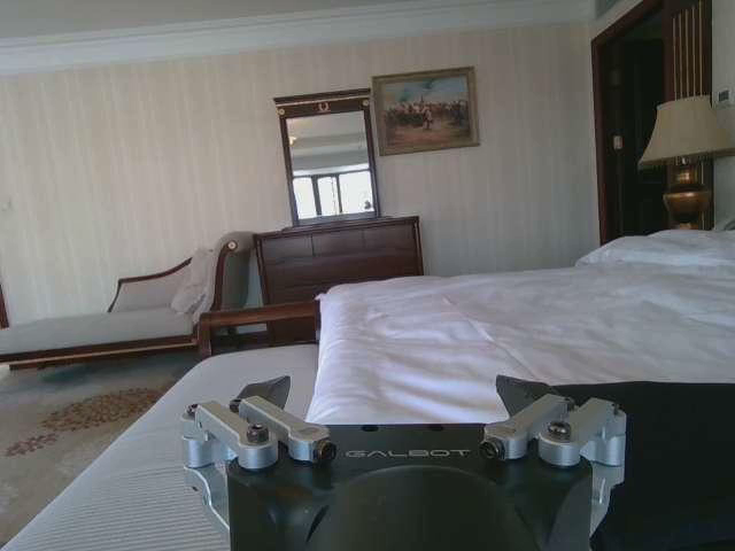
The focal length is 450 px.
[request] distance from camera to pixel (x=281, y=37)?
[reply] Approximately 135.5in
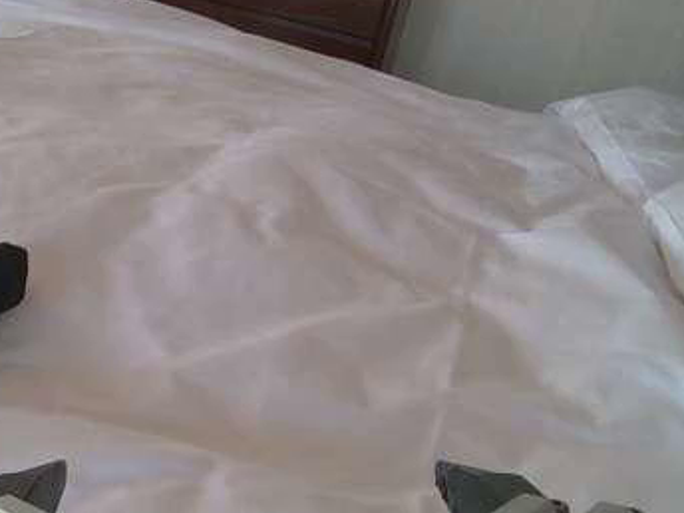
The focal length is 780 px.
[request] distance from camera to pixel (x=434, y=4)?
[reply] Approximately 131.3in
